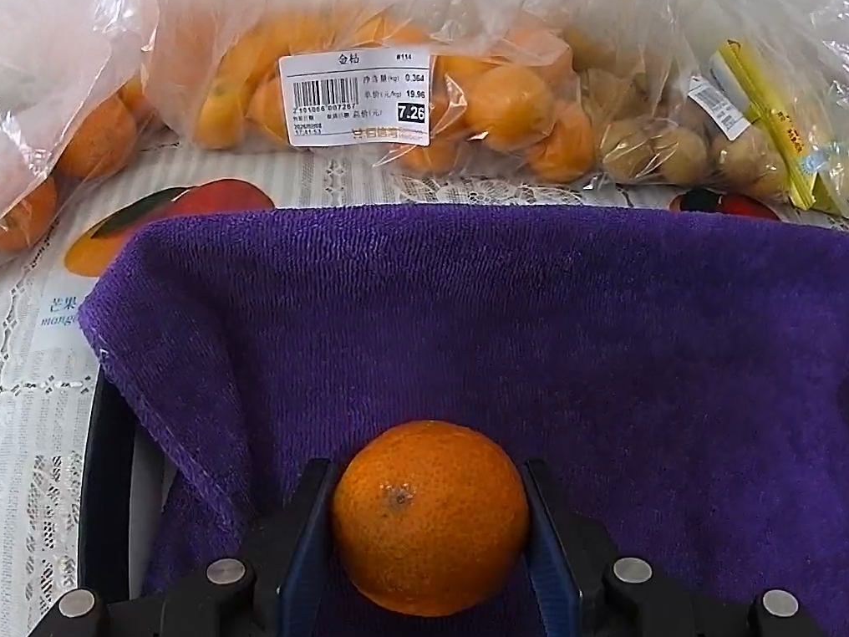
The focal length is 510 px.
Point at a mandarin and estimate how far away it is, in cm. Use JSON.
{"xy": [429, 517], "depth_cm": 9.0}
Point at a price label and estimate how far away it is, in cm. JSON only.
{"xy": [354, 97], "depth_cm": 17.0}
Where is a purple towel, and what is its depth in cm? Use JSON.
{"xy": [520, 331], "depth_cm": 15.4}
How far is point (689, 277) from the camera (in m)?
0.162
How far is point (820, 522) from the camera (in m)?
0.131
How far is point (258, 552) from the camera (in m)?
0.078
